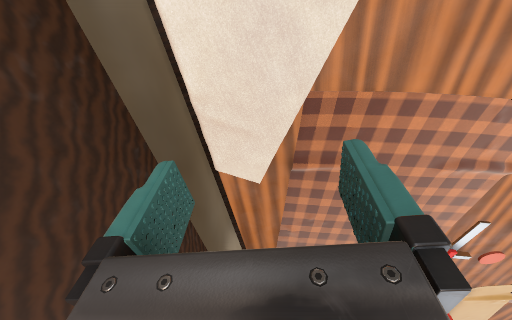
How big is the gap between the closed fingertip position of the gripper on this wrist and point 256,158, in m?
0.267

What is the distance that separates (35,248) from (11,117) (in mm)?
147

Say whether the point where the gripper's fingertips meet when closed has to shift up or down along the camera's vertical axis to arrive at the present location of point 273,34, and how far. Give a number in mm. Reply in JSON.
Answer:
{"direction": "up", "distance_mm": 170}

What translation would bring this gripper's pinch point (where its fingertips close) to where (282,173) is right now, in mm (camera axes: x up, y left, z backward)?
(-17, -50, -288)

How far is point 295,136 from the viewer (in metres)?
0.367

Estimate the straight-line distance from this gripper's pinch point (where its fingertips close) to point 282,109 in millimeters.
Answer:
228

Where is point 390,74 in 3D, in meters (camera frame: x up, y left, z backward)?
(0.120, -0.188, -0.300)

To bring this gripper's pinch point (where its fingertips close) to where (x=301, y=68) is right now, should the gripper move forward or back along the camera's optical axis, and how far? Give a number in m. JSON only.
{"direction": "forward", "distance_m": 0.168}

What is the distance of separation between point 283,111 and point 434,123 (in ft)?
0.794

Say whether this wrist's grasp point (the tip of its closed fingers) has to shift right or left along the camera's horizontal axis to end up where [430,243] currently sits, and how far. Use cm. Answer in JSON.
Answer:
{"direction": "right", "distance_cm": 4.9}

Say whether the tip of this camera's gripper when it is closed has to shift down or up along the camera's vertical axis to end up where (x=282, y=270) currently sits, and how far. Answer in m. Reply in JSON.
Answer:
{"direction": "down", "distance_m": 0.021}

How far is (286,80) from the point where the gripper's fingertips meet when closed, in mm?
221

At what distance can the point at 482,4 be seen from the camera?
0.819ft

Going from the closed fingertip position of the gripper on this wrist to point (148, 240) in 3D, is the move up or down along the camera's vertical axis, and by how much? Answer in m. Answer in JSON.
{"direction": "down", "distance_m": 0.027}

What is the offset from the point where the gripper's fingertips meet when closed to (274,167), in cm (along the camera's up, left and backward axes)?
(-0.5, -3.3, -28.0)

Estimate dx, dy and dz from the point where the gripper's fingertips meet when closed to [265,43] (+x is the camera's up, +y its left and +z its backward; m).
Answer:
(0.162, -0.010, -0.151)

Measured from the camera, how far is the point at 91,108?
0.333 m

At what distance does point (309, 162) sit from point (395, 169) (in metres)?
0.164

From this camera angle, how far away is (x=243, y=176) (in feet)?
1.398

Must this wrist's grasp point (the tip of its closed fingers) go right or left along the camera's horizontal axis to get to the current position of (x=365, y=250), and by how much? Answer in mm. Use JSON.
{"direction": "right", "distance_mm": 28}
